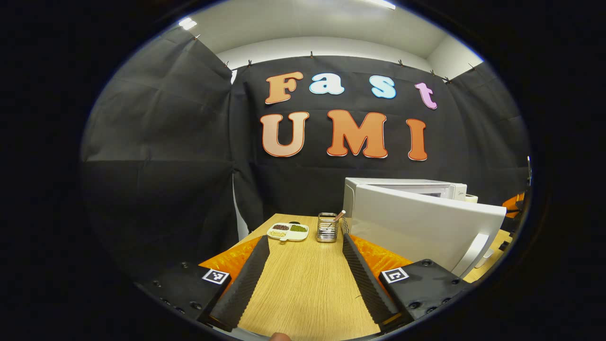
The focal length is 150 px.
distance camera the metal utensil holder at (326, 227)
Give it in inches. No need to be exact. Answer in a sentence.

The camera sees the metal utensil holder at (326, 227) at a depth of 22 in.

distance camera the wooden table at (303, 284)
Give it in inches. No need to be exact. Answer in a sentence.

The camera sees the wooden table at (303, 284) at a depth of 11 in.

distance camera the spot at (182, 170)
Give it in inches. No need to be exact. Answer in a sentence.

The camera sees the spot at (182, 170) at a depth of 22 in.

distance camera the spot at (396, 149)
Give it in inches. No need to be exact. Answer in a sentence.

The camera sees the spot at (396, 149) at a depth of 32 in.

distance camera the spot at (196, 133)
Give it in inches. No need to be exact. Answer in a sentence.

The camera sees the spot at (196, 133) at a depth of 26 in.

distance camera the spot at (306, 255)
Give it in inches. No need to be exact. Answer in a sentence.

The camera sees the spot at (306, 255) at a depth of 17 in.

